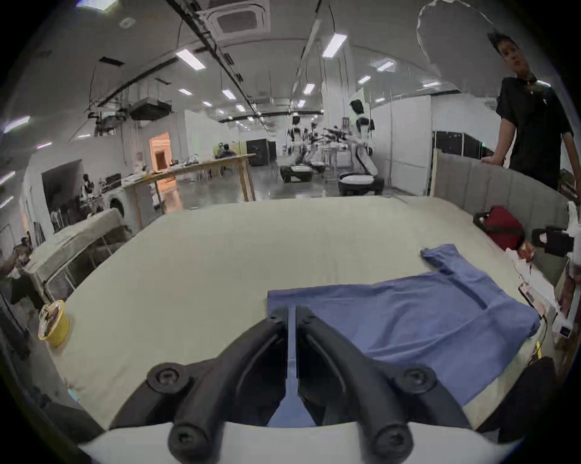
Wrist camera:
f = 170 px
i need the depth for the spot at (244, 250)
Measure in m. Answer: Approx. 0.539 m
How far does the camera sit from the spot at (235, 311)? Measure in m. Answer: Approx. 0.323 m
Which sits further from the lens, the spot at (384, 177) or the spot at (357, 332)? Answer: The spot at (384, 177)
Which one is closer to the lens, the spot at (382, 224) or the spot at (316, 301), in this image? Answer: The spot at (316, 301)
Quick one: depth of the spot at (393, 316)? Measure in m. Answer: Approx. 0.271 m
